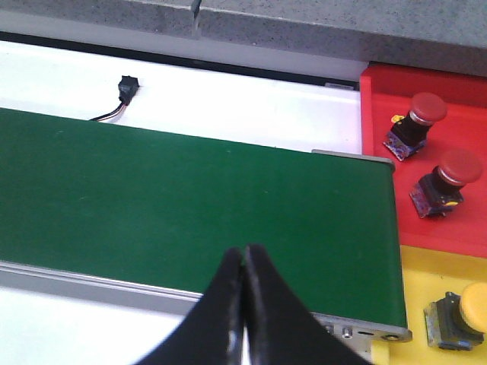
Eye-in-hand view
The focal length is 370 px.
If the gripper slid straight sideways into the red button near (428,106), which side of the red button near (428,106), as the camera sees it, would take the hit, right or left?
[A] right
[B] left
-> [B]
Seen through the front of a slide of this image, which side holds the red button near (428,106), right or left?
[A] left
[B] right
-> [B]
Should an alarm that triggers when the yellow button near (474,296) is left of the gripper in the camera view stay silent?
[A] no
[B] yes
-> [B]
